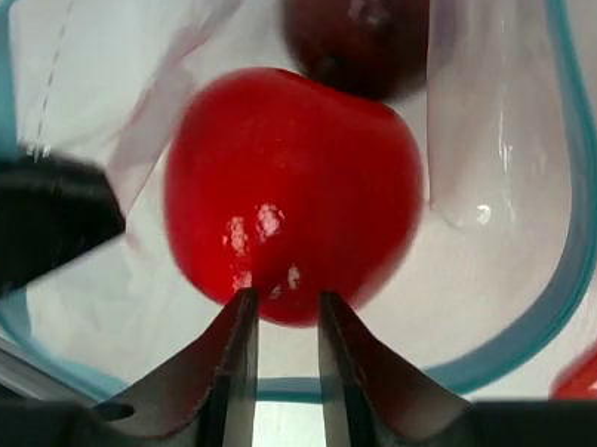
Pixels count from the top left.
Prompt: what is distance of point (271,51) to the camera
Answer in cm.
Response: 25.7 cm.

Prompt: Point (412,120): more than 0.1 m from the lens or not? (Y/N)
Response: Y.

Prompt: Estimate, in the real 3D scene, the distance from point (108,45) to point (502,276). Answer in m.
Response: 0.228 m.

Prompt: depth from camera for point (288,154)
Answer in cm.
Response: 13.4 cm.

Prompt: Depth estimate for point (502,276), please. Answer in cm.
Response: 24.5 cm.

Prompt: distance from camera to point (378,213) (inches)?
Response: 5.6 in.

